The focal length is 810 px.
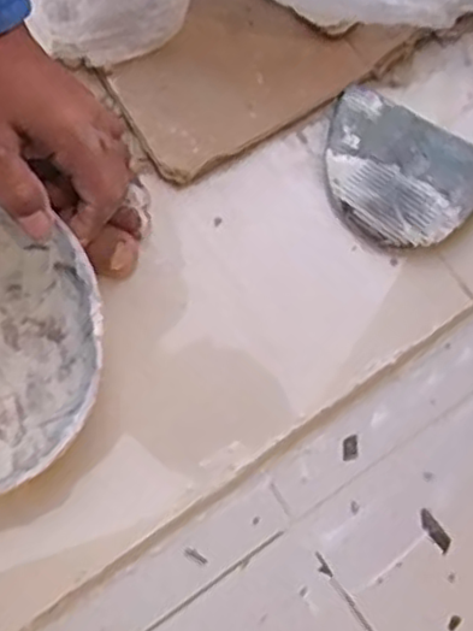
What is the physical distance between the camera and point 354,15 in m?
0.481

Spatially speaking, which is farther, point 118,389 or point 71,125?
point 118,389

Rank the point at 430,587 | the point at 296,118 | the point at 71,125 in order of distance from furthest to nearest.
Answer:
the point at 296,118
the point at 430,587
the point at 71,125

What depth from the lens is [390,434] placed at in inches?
19.26

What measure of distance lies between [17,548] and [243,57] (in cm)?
33.8

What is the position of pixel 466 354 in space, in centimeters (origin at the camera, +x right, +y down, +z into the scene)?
(14.1, 2.4, 49.6)

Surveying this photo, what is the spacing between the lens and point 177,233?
1.657 ft

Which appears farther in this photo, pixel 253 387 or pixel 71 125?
pixel 253 387

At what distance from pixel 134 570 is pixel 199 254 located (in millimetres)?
192

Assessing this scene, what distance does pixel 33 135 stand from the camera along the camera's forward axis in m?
0.406

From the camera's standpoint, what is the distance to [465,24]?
0.541 m

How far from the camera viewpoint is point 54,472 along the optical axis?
48.1 cm

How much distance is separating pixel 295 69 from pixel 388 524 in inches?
11.45

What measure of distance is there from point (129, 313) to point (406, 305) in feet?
0.556

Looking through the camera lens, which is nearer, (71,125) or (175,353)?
(71,125)

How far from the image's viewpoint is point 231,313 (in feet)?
1.626

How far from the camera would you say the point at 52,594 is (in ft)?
1.533

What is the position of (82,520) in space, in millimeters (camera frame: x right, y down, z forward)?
(-90, 119, 473)

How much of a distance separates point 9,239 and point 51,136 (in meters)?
0.096

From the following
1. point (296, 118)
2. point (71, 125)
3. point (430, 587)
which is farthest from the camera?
point (296, 118)

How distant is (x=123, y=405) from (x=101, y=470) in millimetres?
40

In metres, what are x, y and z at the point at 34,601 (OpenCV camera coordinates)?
(-0.116, 0.163, 0.468)

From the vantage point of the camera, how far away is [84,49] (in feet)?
1.724
